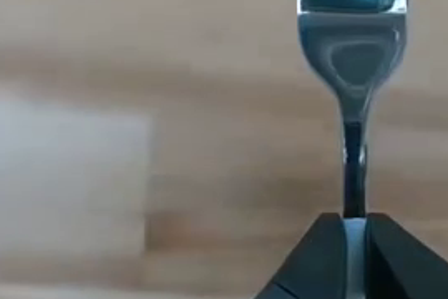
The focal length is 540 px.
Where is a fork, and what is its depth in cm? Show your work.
Position in the image: (350, 10)
Endpoints: (300, 28), (406, 32)
Size in pixels = sqrt((406 - 300)^2 + (32 - 28)^2) = 106 px
Real size ≈ 2.0 cm
Depth = focal length * real size / size in pixels = 540 * 2.0 / 106 = 10.2 cm
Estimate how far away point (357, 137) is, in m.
0.105
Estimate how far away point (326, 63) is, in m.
0.103
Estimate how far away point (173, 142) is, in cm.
13.3
